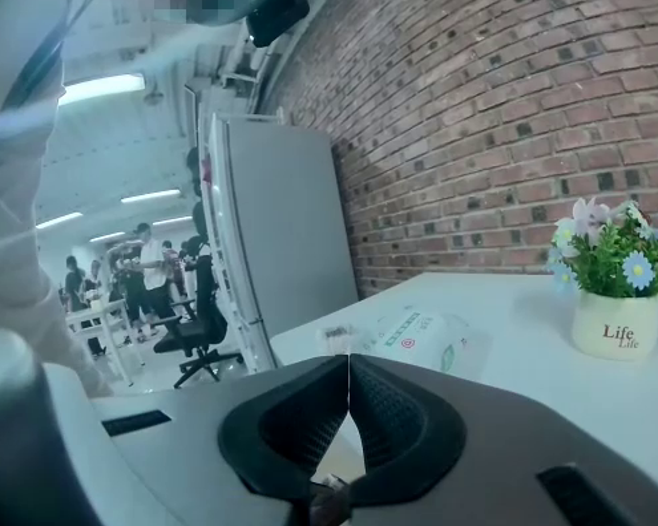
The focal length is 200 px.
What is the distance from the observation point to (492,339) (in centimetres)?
23.8

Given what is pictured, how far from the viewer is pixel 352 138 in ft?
2.83

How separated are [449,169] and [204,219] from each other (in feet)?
4.97

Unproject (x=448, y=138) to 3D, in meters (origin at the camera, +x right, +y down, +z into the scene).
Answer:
(0.374, -0.401, 0.505)

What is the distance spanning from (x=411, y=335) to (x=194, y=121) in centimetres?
273.4

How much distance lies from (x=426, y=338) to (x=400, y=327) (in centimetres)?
4.2

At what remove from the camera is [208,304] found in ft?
4.92

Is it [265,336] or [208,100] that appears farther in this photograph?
[208,100]

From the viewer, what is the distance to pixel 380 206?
829 mm

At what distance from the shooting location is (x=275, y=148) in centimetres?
78.0

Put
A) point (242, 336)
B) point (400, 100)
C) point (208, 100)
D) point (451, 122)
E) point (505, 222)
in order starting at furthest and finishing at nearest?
point (208, 100) → point (242, 336) → point (400, 100) → point (451, 122) → point (505, 222)

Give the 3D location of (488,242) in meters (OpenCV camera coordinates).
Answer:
(0.479, -0.060, 0.490)

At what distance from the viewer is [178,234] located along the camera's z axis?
4.34 meters

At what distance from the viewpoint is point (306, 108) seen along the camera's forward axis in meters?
1.13

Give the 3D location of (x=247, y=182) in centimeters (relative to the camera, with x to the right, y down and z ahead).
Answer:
(-32.1, -30.8, 73.2)

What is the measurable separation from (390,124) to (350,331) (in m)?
0.78

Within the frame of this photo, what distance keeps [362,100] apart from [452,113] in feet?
1.51

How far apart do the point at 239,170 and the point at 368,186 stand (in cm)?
54.8

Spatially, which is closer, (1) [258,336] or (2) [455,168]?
(2) [455,168]

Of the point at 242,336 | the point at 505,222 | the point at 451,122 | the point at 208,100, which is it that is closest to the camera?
the point at 505,222

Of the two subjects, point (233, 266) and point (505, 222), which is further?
point (233, 266)

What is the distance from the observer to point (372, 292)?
39.80 inches

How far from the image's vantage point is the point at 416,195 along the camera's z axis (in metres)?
0.67
